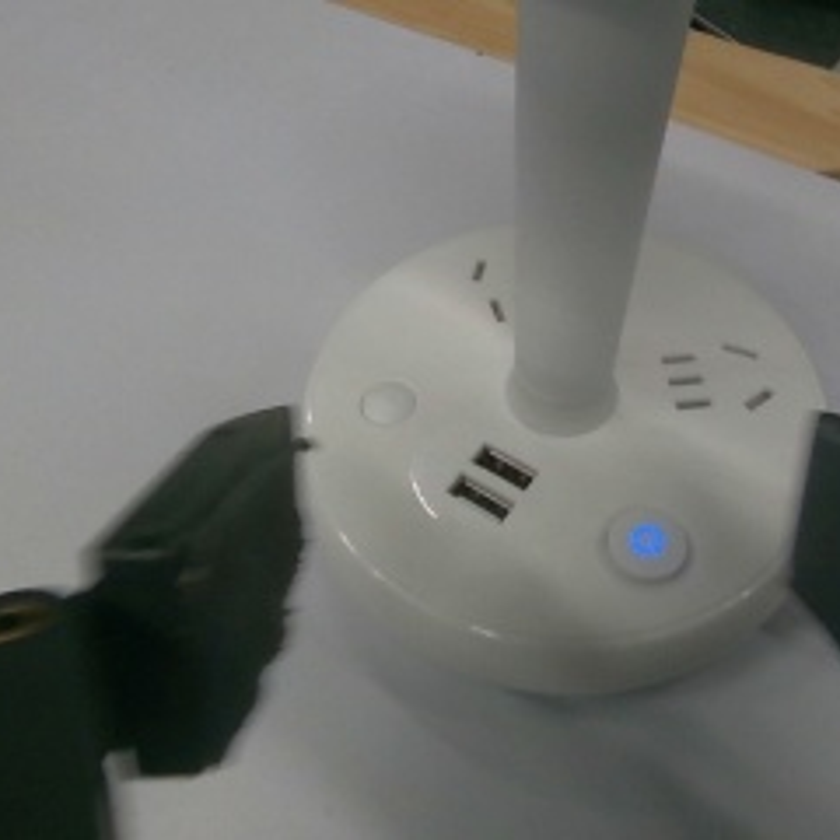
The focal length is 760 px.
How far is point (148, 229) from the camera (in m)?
0.249
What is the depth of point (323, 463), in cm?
16.0
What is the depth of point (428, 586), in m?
0.144
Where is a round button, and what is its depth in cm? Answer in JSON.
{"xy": [645, 533], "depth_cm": 14.7}
